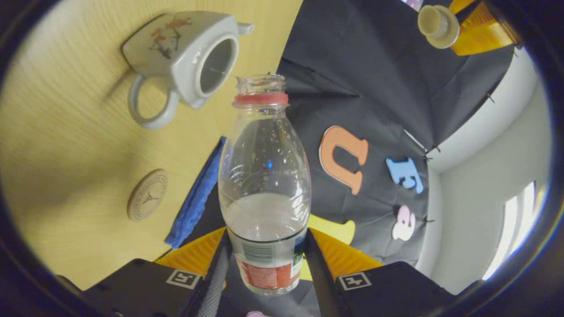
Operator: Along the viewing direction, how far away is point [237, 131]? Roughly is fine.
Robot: 0.11m.
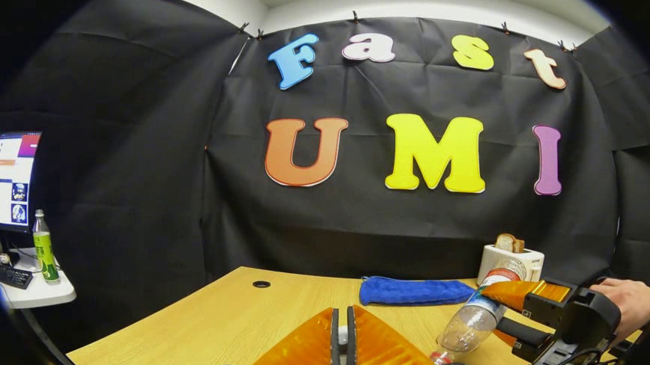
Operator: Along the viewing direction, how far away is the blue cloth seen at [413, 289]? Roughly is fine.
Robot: 0.53m.
